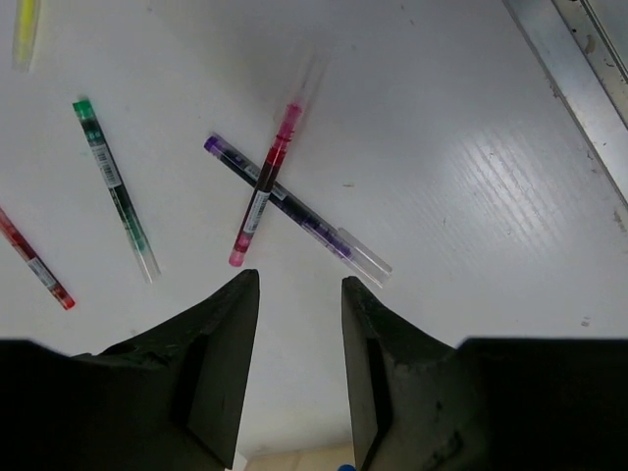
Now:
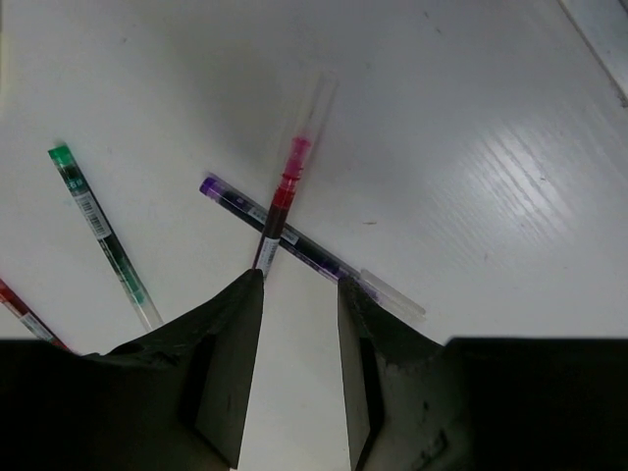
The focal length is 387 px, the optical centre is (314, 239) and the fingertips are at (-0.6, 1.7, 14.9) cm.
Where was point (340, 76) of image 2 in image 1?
[330, 53]
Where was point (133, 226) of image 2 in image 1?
[142, 177]
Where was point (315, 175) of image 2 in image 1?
[304, 138]
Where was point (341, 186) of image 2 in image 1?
[326, 150]
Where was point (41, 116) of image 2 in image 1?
[70, 72]
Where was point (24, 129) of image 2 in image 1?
[53, 83]
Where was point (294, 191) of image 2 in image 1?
[285, 151]
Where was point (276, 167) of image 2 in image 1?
[271, 128]
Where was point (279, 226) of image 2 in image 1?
[270, 182]
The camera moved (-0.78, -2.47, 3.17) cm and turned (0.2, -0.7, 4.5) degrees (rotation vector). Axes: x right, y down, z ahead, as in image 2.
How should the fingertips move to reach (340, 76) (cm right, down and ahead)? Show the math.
Match in image 1: (330, 53)
Lens distortion: small
With the camera's turn undone = (330, 53) rotated by (-0.2, 0.7, -4.5) degrees = (320, 54)
Disparity in y = 54 − 76 = -22 px
Pixels from centre = 54 − 239 = -185 px
Depth = (focal length × move down − pixels from centre × move ahead) ÷ disparity = (387 × (-2.47) − (-185) × 3.17) ÷ (-22) = (-955.89 − (-586.45)) ÷ (-22) = -369.44 ÷ (-22) = 16.8 cm
Right of the camera = (x − centre x) × depth ÷ focal length = (340 − 314) × 16.8 ÷ 387 = 1.1 cm
Down from the camera = (y − centre y) × depth ÷ focal length = (76 − 239) × 16.8 ÷ 387 = -7.1 cm
Offset = (right, down, depth) − fingertips = (1.1, -7.1, 16.8) − (-0.6, 1.7, 14.9) = (1.7, -8.8, 1.9) cm
Between the fingers? no
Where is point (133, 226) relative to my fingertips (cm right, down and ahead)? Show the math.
Match in image 1: (142, 177)
Lens distortion: small
With the camera's turn undone = (142, 177) rotated by (-0.2, 0.7, -4.5) degrees = (143, 192)
Disparity in y = 192 − 226 = -34 px
Pixels from centre = 192 − 239 = -47 px
Depth = (focal length × move down − pixels from centre × move ahead) ÷ disparity = (387 × (-2.47) − (-47) × 3.17) ÷ (-34) = (-955.89 − (-148.99)) ÷ (-34) = -806.9 ÷ (-34) = 23.7 cm
Right of the camera = (x − centre x) × depth ÷ focal length = (133 − 314) × 23.7 ÷ 387 = -11.1 cm
Down from the camera = (y − centre y) × depth ÷ focal length = (226 − 239) × 23.7 ÷ 387 = -0.8 cm
Offset = (right, down, depth) − fingertips = (-11.1, -0.8, 23.7) − (-0.6, 1.7, 14.9) = (-10.5, -2.5, 8.8) cm
Between the fingers? no
